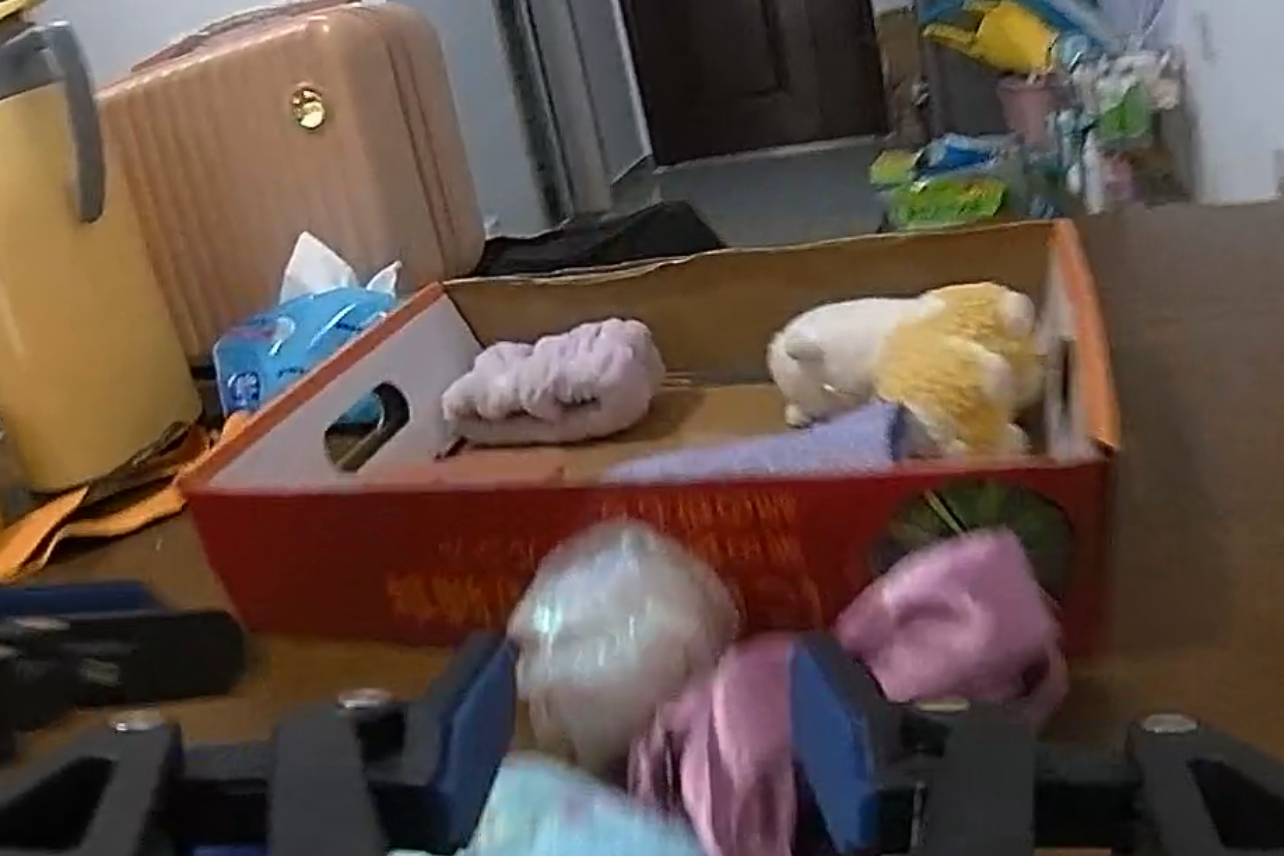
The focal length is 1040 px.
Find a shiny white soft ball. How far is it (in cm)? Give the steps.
Pixel: (625, 634)
Edge pixels: (526, 724), (687, 551)
Apparent size = √((687 − 526)² + (724 − 551)²) = 236 px
True size ≈ 6.6 cm
Distance from the camera = focal length × true size ÷ apparent size = 1040 × 6.6 ÷ 236 = 29.1 cm
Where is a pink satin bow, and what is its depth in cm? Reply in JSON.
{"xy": [947, 618], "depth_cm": 24.4}
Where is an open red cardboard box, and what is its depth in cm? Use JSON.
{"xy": [326, 558], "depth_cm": 35.6}
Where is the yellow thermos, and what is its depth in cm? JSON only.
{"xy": [38, 270], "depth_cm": 54.5}
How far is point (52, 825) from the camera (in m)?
0.072
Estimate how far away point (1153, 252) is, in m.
0.585
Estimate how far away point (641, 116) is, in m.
4.883
